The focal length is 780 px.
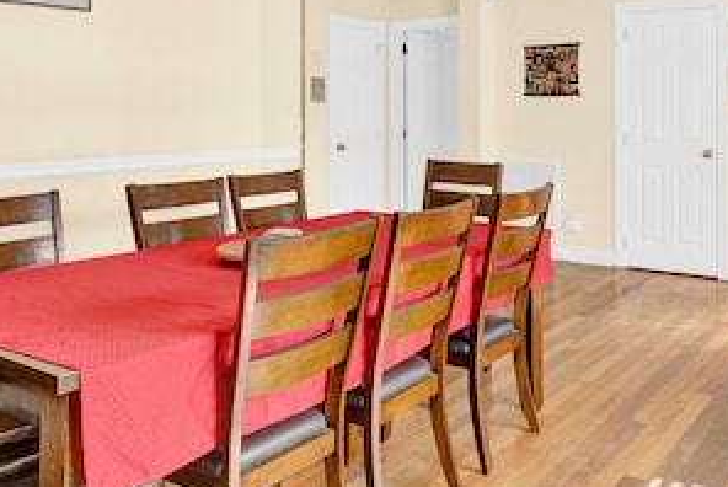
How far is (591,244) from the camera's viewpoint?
6010 millimetres

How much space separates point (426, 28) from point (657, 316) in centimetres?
350

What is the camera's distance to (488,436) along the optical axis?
290 cm

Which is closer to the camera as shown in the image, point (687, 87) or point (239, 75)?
point (239, 75)

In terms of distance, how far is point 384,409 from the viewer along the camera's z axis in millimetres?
2242

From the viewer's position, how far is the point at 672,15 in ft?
17.4

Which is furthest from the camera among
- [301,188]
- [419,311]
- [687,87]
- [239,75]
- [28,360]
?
[687,87]

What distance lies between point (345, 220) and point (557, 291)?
8.32 feet

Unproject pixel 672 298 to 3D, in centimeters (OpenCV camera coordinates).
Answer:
(198, 35, 489)

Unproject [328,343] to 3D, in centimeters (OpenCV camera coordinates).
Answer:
(-8, 23, 191)

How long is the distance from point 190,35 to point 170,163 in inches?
26.4

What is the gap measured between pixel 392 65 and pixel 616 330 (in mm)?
3679

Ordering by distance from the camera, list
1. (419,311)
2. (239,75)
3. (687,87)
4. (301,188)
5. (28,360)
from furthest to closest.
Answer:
(687,87), (239,75), (301,188), (419,311), (28,360)

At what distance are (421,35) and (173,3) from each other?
138 inches

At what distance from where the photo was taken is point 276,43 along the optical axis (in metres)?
4.38

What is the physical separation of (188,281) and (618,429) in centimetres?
175

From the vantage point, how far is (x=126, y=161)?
3813 millimetres

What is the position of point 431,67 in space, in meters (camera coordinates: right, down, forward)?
(0.64, -1.66, 7.15)

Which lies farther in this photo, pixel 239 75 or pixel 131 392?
pixel 239 75

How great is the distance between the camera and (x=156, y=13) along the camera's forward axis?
3862 millimetres

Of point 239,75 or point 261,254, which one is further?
point 239,75

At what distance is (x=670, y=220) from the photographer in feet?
18.3

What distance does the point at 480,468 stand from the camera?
2703 mm
